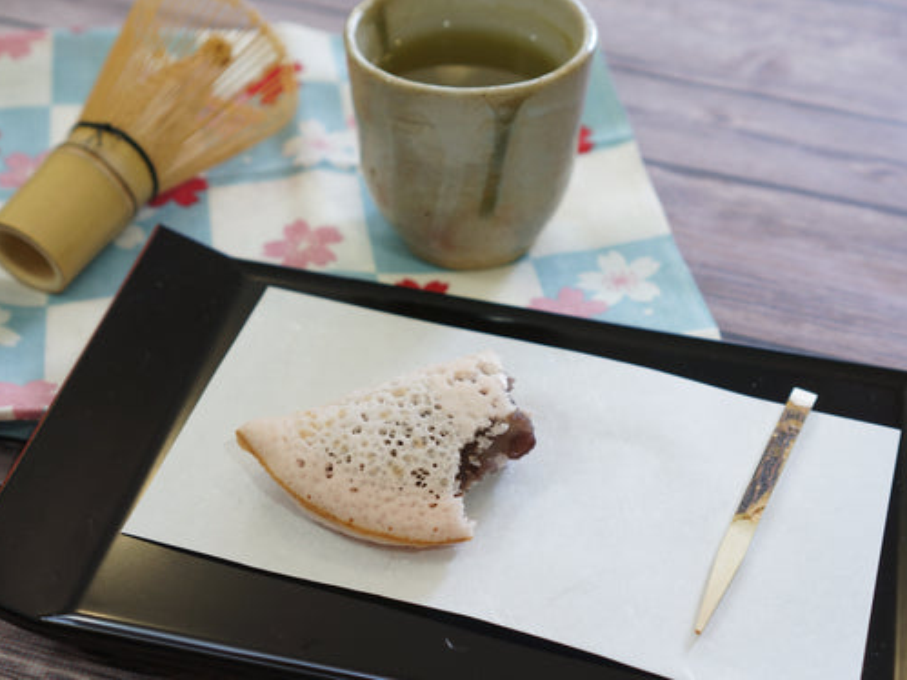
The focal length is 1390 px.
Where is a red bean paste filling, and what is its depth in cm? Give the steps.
Pixel: (495, 450)
Edge pixels: (457, 477), (529, 424)
Span in the image = sqrt((529 - 457)^2 + (477 - 424)^2) = 89 px
Real span ≈ 2.3 cm
Depth = focal length * real span / span in the image = 1390 * 2.3 / 89 = 35.9 cm
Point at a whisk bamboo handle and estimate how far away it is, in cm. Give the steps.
Pixel: (69, 208)
Edge pixels: (8, 270), (135, 148)
Span in the image = sqrt((135 - 8)^2 + (270 - 148)^2) = 176 px
Real span ≈ 5.4 cm
Depth = focal length * real span / span in the image = 1390 * 5.4 / 176 = 42.6 cm
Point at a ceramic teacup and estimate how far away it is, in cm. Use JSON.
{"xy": [469, 108], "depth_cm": 38.1}
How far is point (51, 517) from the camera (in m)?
0.34
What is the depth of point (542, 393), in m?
0.37
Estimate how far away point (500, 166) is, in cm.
39.8
